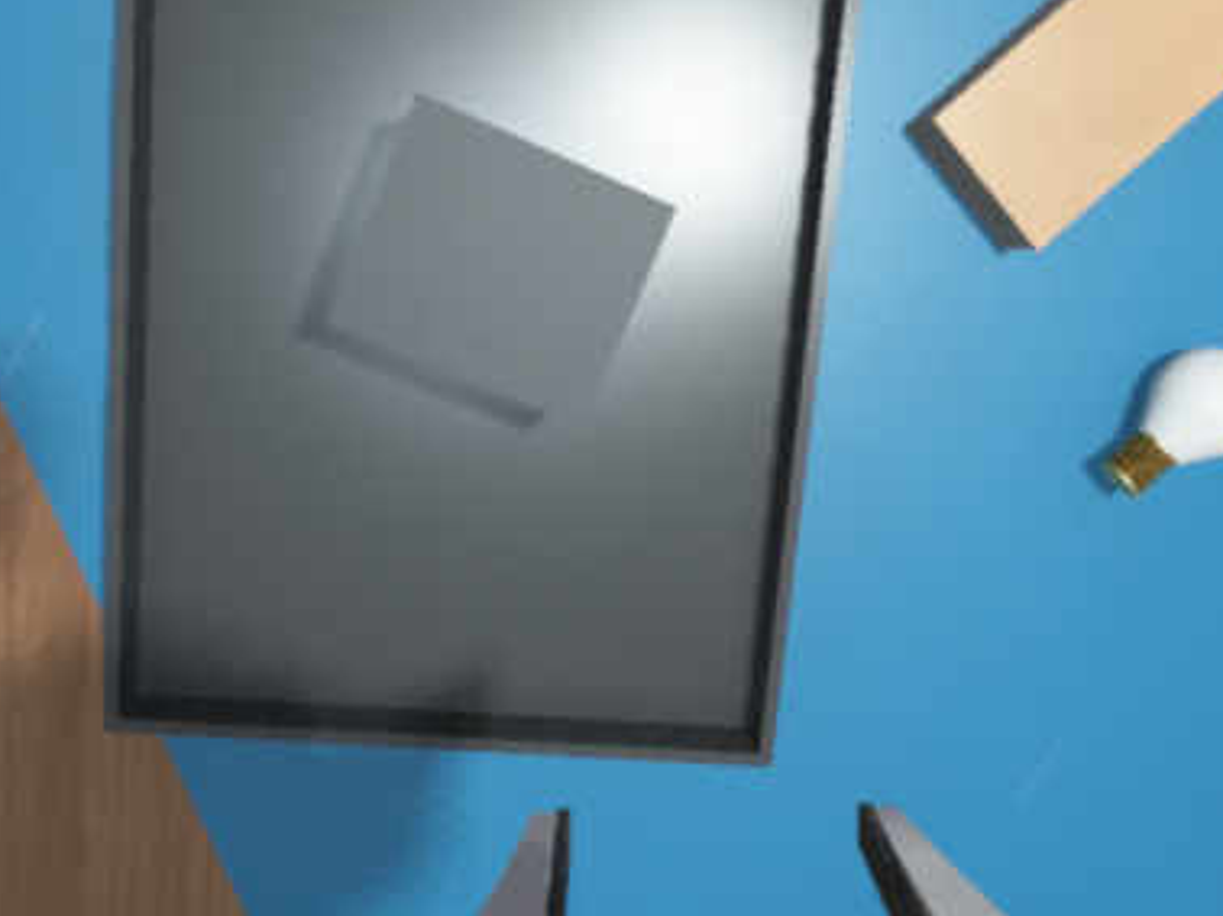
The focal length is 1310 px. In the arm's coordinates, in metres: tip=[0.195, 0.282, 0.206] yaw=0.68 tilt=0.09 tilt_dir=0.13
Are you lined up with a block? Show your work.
Block: at (499, 260)
Spot straight below the gripper: (591, 464)
Offset right in the image: about -0.023 m
Offset up in the image: about 0.059 m
Image right, in the arm's axes = (cos(yaw), sin(yaw)) = (cos(0.68), sin(0.68)) = (0.778, 0.629)
Image up, in the arm's axes = (-sin(yaw), cos(yaw)) = (-0.629, 0.778)
Move = offset right * image right + offset up * image up = -0.023 * (0.778, 0.629) + 0.059 * (-0.629, 0.778) = (-0.055, 0.031) m
Target = tip + move = (0.195, 0.282) + (-0.055, 0.031) = (0.140, 0.313) m
Distance to move = sqrt((-0.055)^2 + 0.031^2) = 0.063 m
Lined up (within 0.02 m)? 0.063 >= 0.02, so no
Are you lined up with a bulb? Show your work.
Bulb: at (1192, 415)
Spot straight below the gripper: (591, 464)
Offset right in the image: about 0.159 m
Offset up in the image: about 0.012 m
Image right, in the arm's axes = (cos(yaw), sin(yaw)) = (cos(0.68), sin(0.68)) = (0.778, 0.629)
Image up, in the arm's axes = (-sin(yaw), cos(yaw)) = (-0.629, 0.778)
Move = offset right * image right + offset up * image up = 0.159 * (0.778, 0.629) + 0.012 * (-0.629, 0.778) = (0.116, 0.109) m
Target = tip + move = (0.195, 0.282) + (0.116, 0.109) = (0.311, 0.391) m
Distance to move = sqrt(0.116^2 + 0.109^2) = 0.159 m
Lined up (within 0.02 m)? 0.159 >= 0.02, so no
